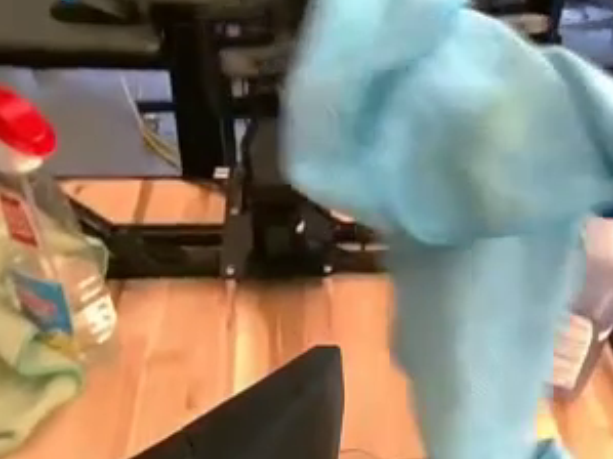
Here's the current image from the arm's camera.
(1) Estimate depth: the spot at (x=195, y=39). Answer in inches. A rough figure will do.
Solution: approx. 44in
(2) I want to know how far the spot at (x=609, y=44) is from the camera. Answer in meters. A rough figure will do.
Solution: approx. 3.35m
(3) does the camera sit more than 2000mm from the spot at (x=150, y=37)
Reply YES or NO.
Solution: NO
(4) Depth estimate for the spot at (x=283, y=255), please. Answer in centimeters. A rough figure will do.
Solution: approx. 78cm
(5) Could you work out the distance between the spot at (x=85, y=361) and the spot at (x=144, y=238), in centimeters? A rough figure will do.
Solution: approx. 17cm
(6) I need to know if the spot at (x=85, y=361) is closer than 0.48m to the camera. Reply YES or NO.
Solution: NO
